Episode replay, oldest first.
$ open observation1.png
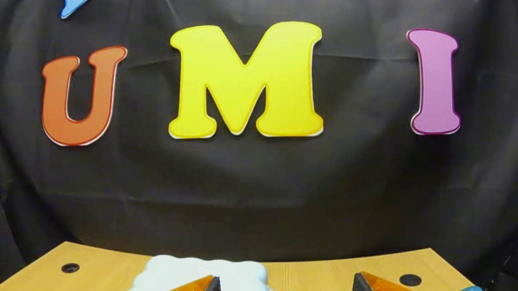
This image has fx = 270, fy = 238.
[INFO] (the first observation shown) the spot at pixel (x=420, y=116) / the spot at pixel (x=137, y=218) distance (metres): 0.736
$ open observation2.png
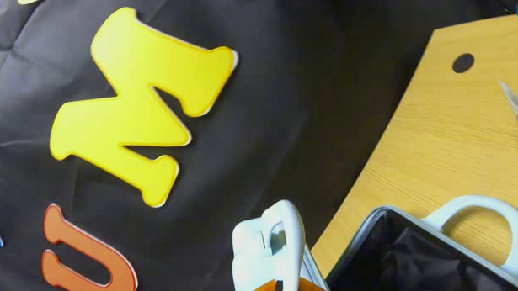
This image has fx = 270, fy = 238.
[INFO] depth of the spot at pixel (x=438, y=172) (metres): 0.356
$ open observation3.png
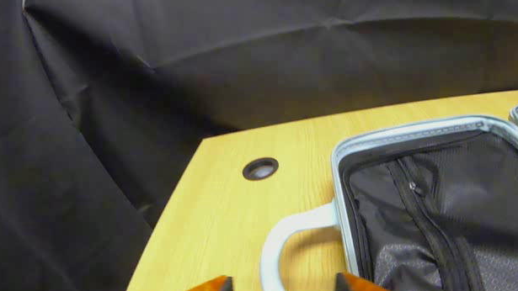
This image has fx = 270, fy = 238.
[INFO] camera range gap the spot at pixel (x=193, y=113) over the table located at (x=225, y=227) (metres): 0.210
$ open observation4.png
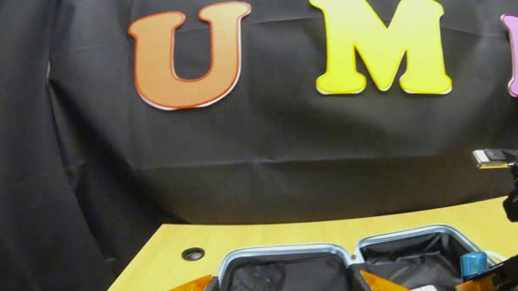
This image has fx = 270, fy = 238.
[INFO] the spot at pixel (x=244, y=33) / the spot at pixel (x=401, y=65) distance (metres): 0.361
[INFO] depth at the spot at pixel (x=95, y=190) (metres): 0.610
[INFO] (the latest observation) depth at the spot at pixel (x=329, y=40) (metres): 0.528
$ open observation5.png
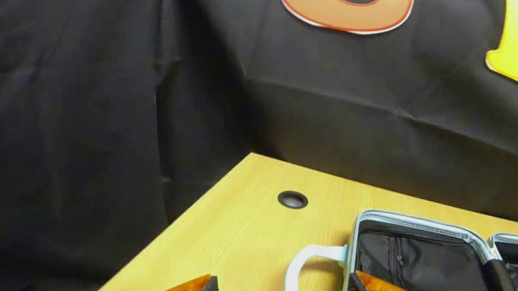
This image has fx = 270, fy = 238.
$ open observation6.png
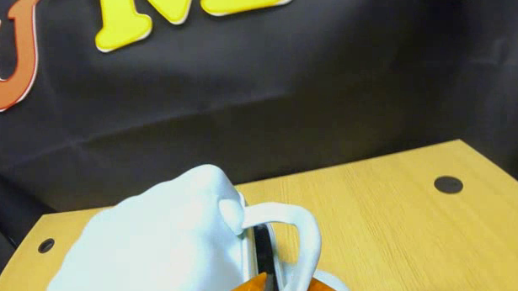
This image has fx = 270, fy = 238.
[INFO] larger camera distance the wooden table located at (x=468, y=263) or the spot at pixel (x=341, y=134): spot at pixel (x=341, y=134)
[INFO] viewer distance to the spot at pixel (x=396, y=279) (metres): 0.253
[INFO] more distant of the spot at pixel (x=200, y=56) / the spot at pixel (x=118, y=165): spot at pixel (x=118, y=165)
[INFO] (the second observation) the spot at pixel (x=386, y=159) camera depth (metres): 0.490
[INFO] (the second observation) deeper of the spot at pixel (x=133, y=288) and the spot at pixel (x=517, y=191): spot at pixel (x=133, y=288)
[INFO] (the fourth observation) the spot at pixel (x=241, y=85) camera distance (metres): 0.572
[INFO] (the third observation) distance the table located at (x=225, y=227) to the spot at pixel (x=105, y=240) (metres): 0.345
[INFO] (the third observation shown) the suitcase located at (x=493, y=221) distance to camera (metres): 0.147
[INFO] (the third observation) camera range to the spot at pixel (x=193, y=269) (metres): 0.222
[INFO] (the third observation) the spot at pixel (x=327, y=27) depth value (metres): 0.369
